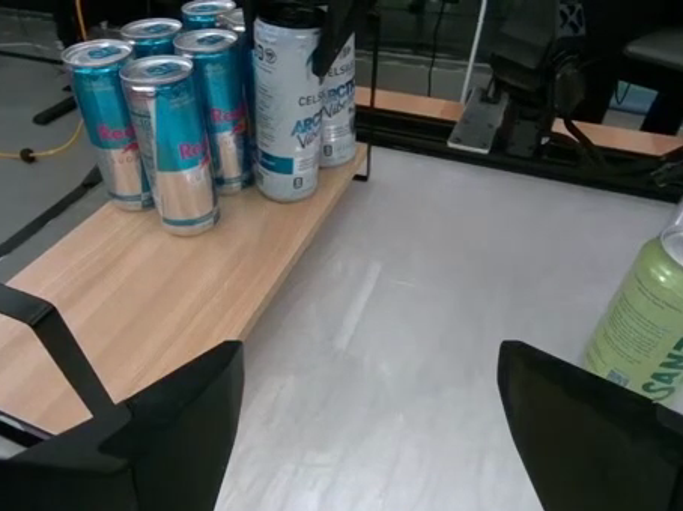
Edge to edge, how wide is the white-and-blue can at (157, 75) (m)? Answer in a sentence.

To grasp the white-and-blue can at (157, 75), the gripper must open about 0.048 meters.

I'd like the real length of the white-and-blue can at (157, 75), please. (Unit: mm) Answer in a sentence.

Lengthwise, the white-and-blue can at (157, 75) comes in at around 136 millimeters.

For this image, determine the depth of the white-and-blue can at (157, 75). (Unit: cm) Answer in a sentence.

The white-and-blue can at (157, 75) is at a depth of 33.9 centimeters.

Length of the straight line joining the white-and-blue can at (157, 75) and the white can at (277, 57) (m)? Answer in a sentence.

Measured in 3D, the distance from the white-and-blue can at (157, 75) to the white can at (277, 57) is 0.087 meters.

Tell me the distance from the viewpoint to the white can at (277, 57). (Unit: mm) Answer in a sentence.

The range from the camera to the white can at (277, 57) is 357 millimeters.

